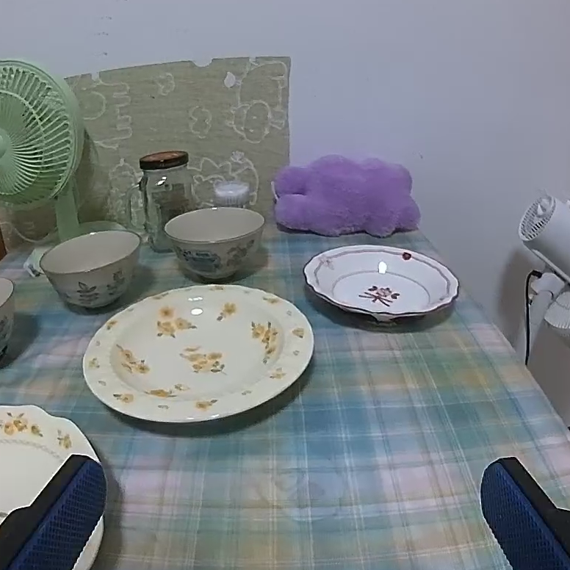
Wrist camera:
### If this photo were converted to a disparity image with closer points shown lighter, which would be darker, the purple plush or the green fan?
the purple plush

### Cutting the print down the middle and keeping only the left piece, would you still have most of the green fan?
yes

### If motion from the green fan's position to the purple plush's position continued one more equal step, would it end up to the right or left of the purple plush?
right

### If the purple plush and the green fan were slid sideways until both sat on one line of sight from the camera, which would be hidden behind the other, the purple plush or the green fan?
the purple plush

